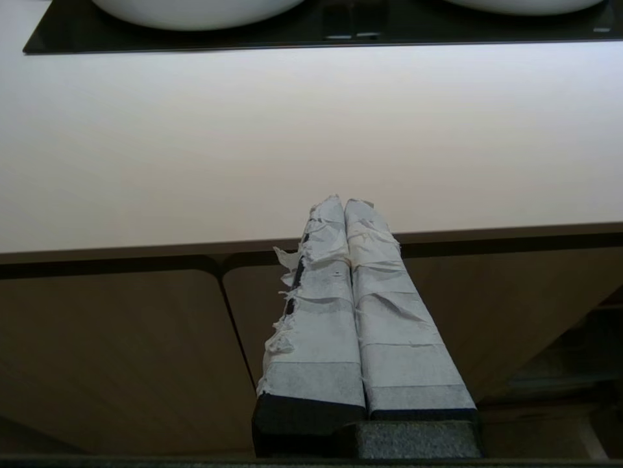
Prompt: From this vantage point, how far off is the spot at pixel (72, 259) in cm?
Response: 33.3 centimetres

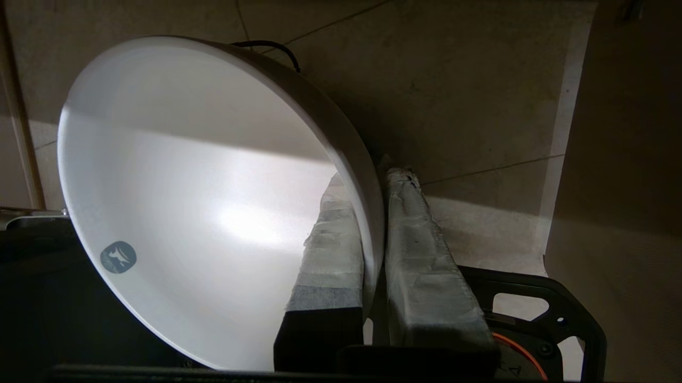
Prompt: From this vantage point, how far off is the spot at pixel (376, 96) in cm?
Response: 64.0 centimetres

